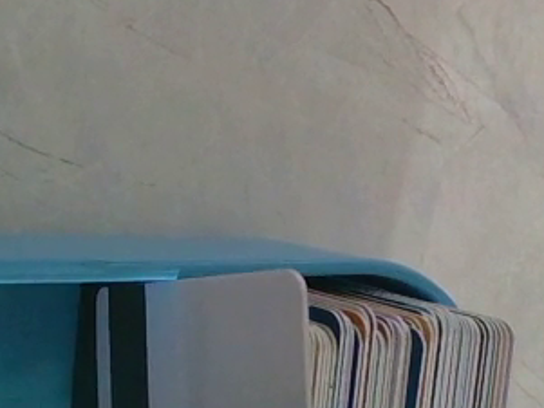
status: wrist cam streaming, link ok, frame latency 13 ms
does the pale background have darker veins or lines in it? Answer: Yes, it does
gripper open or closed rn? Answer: Can't tell, no gripper clearly visible
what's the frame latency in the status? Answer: The frame latency is 13 ms.
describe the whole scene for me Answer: A blue holder or case sits along the bottom of the view, with a thick stack of rounded-corner cards fanned out on its right side. A plain grey-white panel or card is in front of the stack, with dark vertical bands to its left. Behind it all is a pale beige surface with marble-like veins.
Report the depth value at the grey-white card located at (x=237, y=389). (in millimeters) Answer: 87
